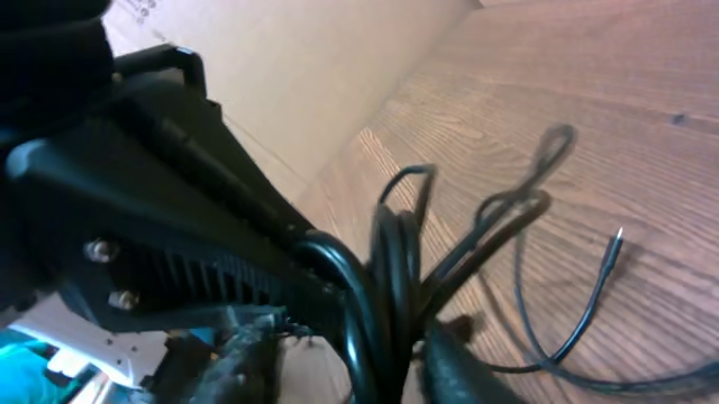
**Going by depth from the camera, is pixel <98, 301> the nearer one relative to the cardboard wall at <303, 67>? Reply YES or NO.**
YES.

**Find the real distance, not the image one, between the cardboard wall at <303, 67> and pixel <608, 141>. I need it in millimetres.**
718 mm.

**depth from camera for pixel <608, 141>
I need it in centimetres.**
34.2 cm.

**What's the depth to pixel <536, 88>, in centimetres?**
48.3 cm.

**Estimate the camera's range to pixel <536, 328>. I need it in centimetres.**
28.6 cm.

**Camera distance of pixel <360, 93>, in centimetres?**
94.5 cm.

